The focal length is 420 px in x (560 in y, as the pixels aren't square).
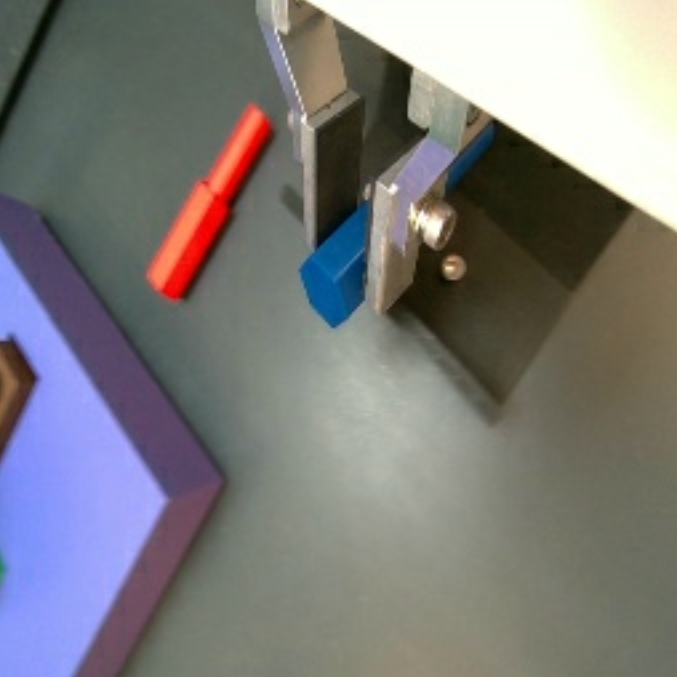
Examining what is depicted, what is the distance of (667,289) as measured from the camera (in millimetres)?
185

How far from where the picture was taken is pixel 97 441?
0.700ft

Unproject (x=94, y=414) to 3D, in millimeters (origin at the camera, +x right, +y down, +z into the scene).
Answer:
(-128, 30, 215)

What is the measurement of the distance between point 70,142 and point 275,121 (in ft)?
0.575

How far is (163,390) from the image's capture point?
26.7 cm

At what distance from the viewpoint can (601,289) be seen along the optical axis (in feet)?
0.635

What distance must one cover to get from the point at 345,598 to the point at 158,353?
163mm

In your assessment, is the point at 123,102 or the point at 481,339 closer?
the point at 481,339

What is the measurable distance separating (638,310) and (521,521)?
89 mm

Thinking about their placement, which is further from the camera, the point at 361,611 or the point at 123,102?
the point at 123,102

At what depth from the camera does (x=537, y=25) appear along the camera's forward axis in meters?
0.064

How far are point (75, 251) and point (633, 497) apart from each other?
358 millimetres

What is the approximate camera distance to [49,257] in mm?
277

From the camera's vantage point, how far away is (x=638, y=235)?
0.190 metres

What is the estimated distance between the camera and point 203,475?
23.2 cm

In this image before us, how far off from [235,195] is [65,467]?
0.151m

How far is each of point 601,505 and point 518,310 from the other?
0.075m

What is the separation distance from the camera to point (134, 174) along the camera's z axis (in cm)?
28.8

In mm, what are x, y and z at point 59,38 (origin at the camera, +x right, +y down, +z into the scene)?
(-220, -178, 323)

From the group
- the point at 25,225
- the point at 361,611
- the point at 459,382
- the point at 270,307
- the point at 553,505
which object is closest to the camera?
the point at 459,382

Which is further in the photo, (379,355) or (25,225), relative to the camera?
(25,225)

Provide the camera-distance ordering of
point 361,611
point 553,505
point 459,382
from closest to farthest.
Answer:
point 459,382, point 553,505, point 361,611

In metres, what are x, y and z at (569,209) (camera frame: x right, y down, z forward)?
(0.097, -0.041, 0.176)
